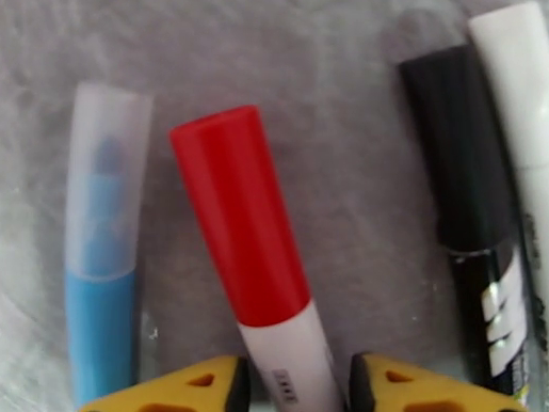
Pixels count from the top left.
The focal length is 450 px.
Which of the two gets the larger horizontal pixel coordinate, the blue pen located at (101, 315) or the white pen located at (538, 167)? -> the white pen
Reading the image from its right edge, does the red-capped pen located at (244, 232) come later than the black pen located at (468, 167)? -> yes
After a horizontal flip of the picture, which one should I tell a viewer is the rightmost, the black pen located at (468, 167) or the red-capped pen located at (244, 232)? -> the red-capped pen
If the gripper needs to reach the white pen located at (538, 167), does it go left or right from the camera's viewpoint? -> right
